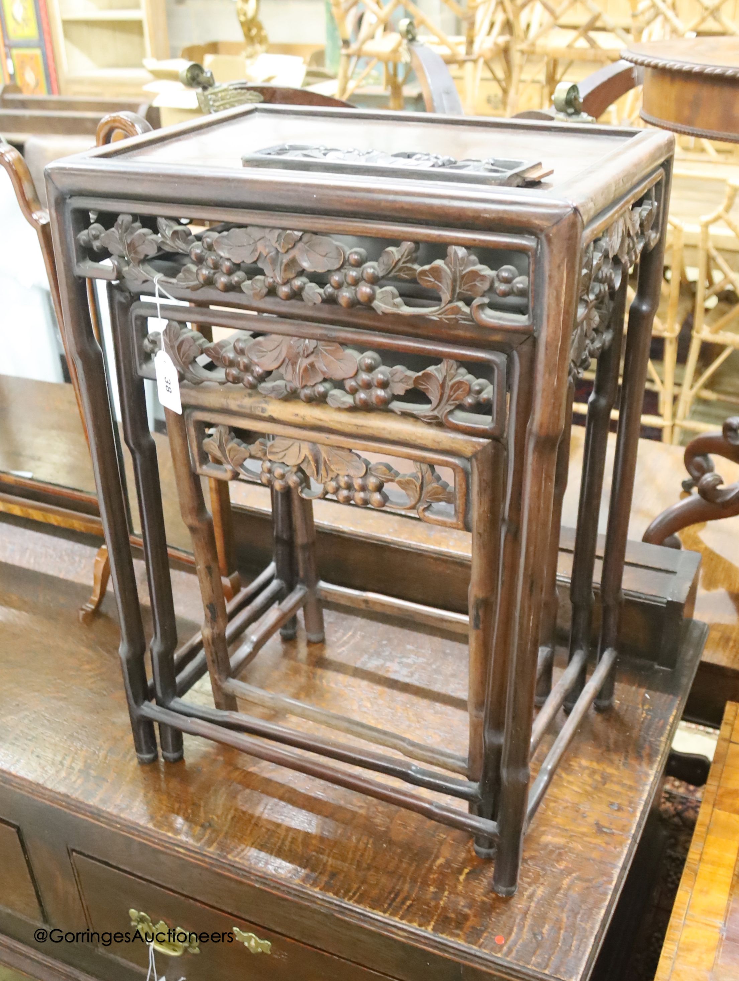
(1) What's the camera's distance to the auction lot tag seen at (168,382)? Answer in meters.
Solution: 1.483 m.
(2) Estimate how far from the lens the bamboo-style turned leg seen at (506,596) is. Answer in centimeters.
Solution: 144.5 cm.
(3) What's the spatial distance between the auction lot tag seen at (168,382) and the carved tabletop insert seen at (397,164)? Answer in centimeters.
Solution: 32.1 cm.
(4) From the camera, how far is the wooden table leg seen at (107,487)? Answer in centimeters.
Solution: 159.5 cm.
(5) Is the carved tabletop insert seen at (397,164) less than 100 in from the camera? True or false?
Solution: True.
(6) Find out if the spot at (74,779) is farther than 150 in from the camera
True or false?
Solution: False.
